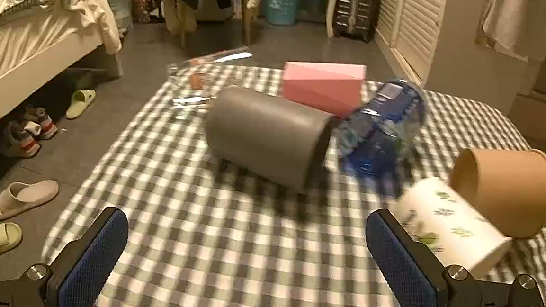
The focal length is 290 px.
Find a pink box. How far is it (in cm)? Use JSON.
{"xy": [323, 85], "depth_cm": 32.4}
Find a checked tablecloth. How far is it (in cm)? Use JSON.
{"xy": [219, 258], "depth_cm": 19.1}
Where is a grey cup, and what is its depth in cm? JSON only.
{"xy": [266, 138], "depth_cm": 22.3}
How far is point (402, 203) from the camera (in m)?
0.186
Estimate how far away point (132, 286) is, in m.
0.167
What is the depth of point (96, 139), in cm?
112.1
